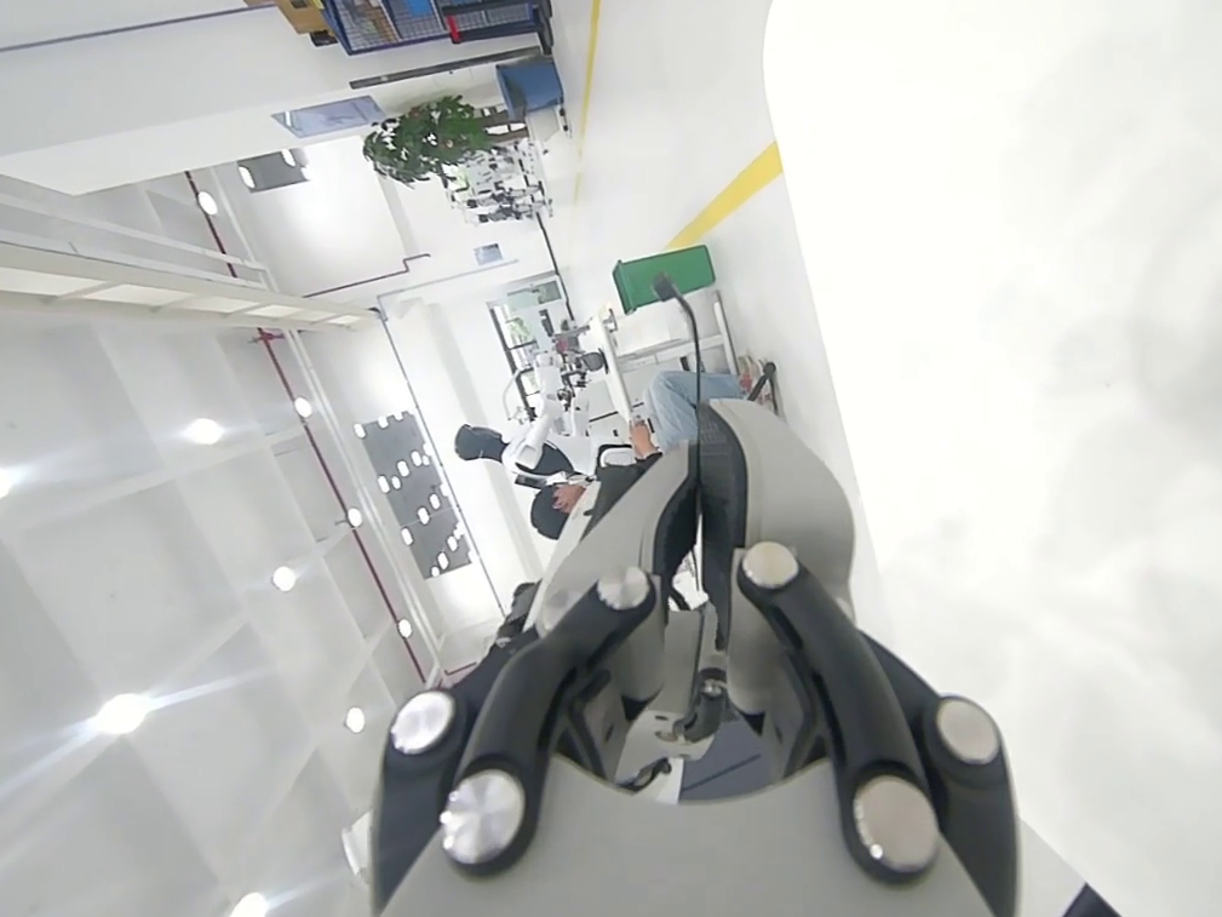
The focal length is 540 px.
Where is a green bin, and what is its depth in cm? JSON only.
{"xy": [688, 265], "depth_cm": 256.2}
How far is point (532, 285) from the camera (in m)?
7.040
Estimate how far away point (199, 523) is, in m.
5.283
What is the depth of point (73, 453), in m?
4.537
